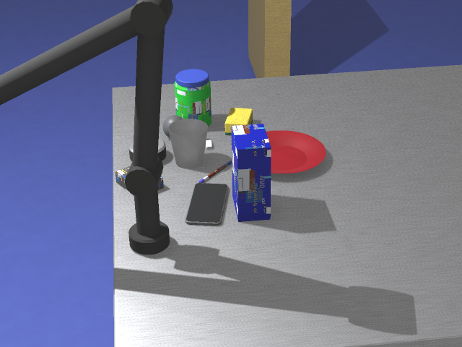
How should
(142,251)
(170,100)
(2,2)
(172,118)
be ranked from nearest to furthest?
(142,251) < (172,118) < (170,100) < (2,2)

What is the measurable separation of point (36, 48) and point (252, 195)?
298.0 centimetres

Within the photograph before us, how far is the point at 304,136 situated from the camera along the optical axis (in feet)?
6.603

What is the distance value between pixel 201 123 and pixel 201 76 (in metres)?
0.158

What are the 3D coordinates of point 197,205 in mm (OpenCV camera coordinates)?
(-70, 67, 1782)

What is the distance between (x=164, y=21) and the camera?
1401mm

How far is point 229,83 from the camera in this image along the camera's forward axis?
7.618 feet

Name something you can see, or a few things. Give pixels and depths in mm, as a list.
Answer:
- plate (294, 152): 1980 mm
- sponge (238, 118): 2064 mm

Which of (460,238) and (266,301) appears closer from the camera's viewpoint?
(266,301)

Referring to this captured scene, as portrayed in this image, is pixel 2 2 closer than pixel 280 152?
No

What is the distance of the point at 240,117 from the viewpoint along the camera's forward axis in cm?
207.1

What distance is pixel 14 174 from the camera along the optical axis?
3.314 metres

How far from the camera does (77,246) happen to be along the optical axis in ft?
9.490

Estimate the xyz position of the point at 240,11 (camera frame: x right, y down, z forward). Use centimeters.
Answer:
(5.5, -91.8, 483.7)

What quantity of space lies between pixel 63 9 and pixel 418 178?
3481 millimetres

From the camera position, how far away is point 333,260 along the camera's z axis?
1.624m

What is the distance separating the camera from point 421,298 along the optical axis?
4.999ft

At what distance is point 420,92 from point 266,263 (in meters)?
0.863
